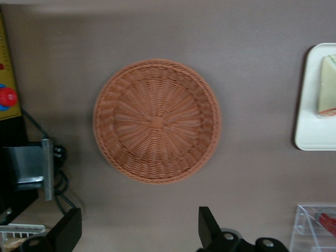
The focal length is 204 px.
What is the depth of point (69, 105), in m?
0.51
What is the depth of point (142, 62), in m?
0.43
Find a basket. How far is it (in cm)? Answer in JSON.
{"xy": [156, 119], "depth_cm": 50.7}
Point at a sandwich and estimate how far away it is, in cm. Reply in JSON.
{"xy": [327, 86], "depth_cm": 50.3}
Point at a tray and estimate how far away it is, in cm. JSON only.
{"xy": [312, 137], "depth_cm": 53.3}
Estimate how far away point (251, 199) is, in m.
0.57
